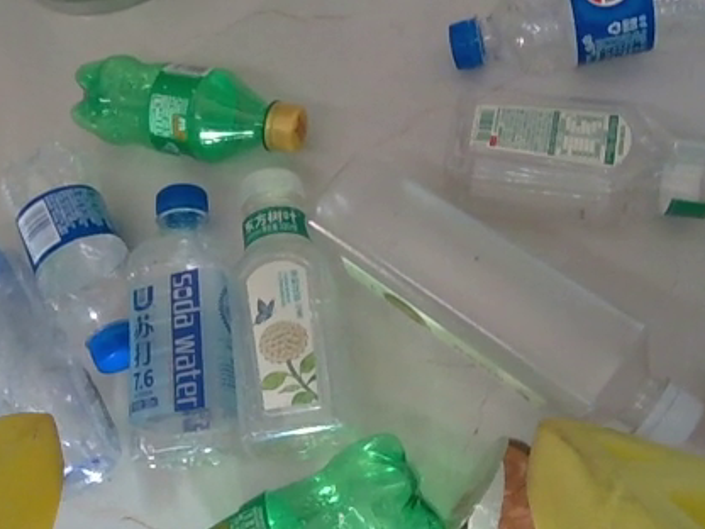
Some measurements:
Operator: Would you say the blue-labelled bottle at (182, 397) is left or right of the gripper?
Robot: left
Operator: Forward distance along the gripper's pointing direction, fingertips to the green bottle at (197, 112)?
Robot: 32.2cm
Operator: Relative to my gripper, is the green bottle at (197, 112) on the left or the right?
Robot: left
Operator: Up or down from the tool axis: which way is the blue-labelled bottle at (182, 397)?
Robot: down
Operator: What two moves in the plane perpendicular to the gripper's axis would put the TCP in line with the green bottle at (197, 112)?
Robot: left 5.9cm / down 5.8cm
